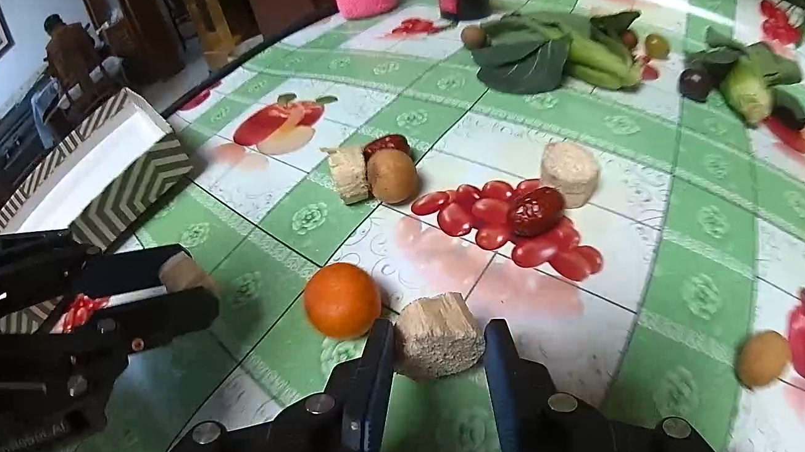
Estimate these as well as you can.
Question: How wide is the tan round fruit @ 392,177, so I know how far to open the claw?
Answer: 0.024 metres.

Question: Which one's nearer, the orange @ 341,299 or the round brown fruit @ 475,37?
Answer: The orange.

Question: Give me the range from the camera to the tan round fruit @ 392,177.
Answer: 0.181 metres.

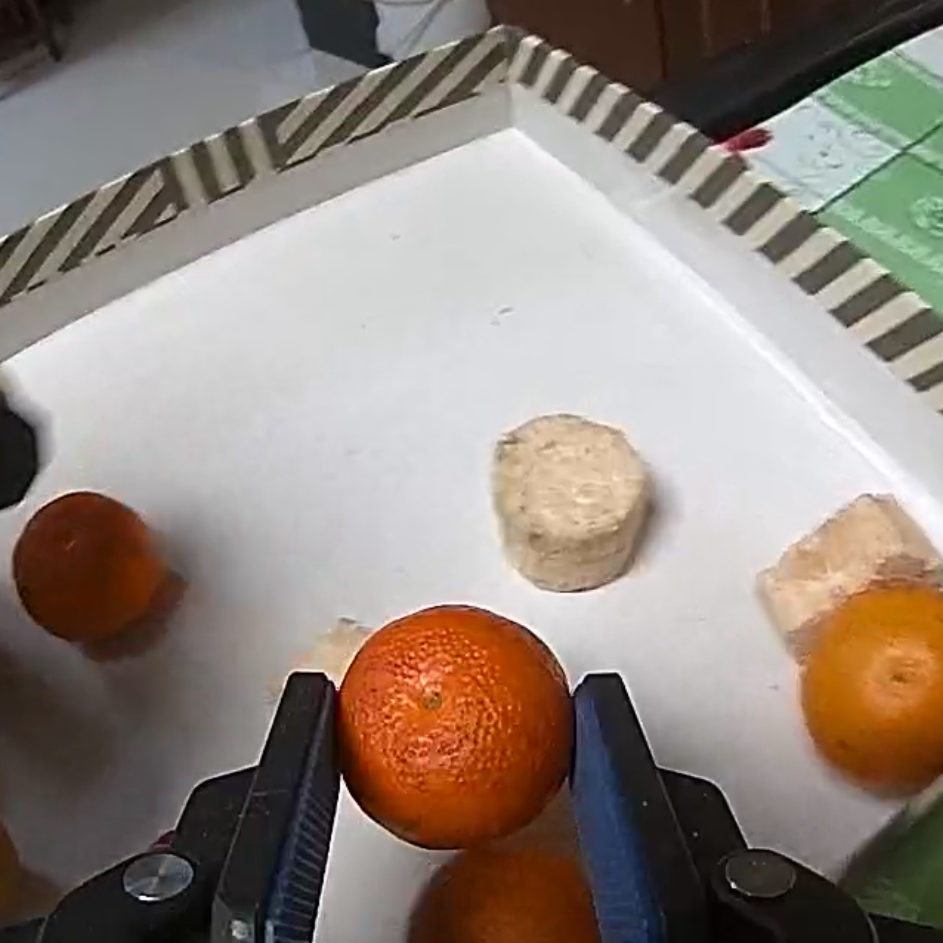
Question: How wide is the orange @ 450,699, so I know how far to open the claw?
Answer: 0.029 metres.

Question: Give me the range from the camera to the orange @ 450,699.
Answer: 0.108 metres.

